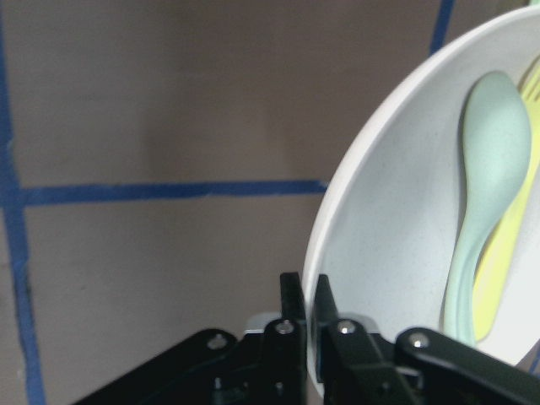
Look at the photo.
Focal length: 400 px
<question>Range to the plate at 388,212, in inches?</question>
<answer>7.0</answer>
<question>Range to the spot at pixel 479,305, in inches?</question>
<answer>8.8</answer>
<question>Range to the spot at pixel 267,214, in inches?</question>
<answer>10.2</answer>
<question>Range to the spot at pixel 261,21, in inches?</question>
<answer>8.4</answer>
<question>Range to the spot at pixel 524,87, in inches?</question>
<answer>7.4</answer>
